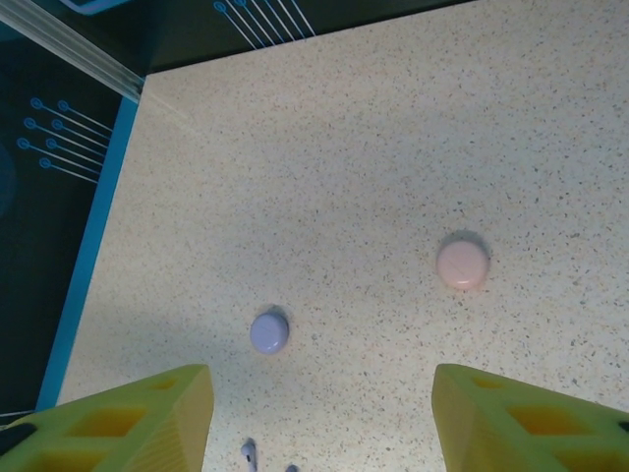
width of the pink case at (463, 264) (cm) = 5
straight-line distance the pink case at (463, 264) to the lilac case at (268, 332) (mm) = 232
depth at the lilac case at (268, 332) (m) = 0.46
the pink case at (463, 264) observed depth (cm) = 37
